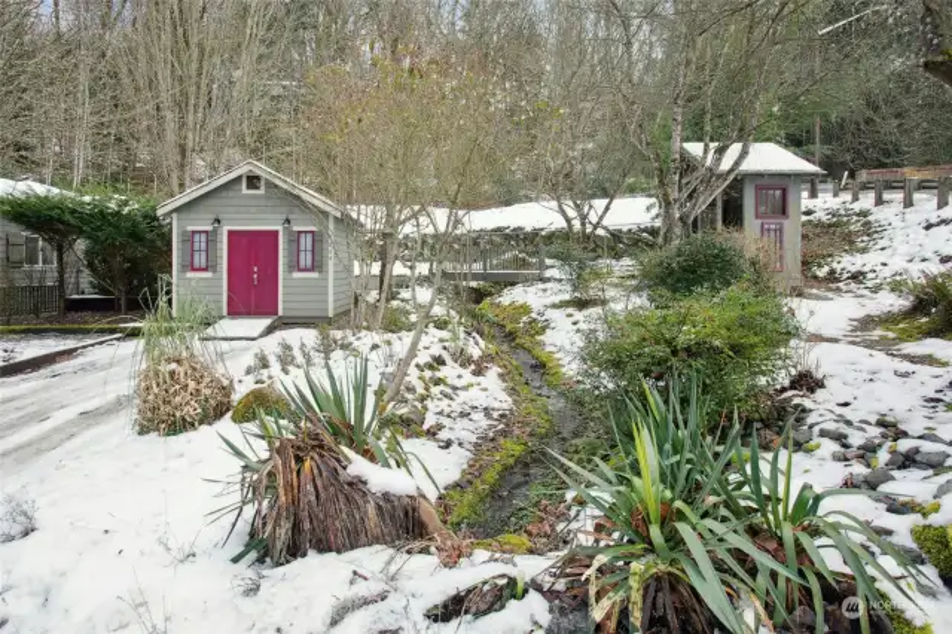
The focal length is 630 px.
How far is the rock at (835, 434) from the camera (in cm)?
556.8
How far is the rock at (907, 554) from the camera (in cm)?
316.2
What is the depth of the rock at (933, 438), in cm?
498.2
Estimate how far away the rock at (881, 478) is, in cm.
448.4
